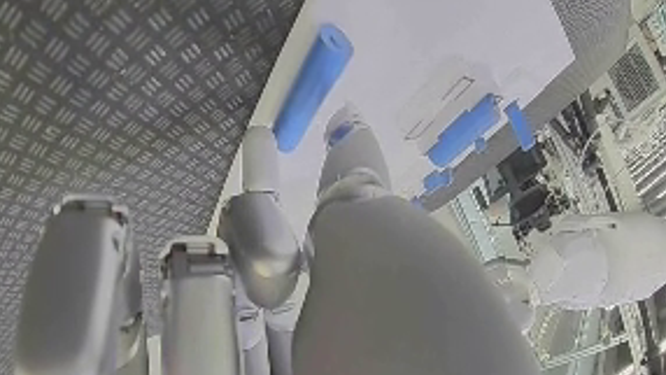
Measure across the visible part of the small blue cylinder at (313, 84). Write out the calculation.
Real size ~ 5.1 cm
Endpoints: (282, 148), (340, 31)
Size in pixels = sqrt((340 - 282)**2 + (148 - 31)**2) = 131 px
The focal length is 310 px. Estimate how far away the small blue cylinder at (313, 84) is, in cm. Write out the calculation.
Depth = focal length * real size / size in pixels = 310 * 5.1 / 131 = 12.1 cm
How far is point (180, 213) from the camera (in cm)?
18.6
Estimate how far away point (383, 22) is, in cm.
12.7
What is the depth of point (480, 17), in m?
0.15
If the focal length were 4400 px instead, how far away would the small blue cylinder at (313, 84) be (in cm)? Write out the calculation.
Depth = focal length * real size / size in pixels = 4400 * 5.1 / 131 = 171.3 cm
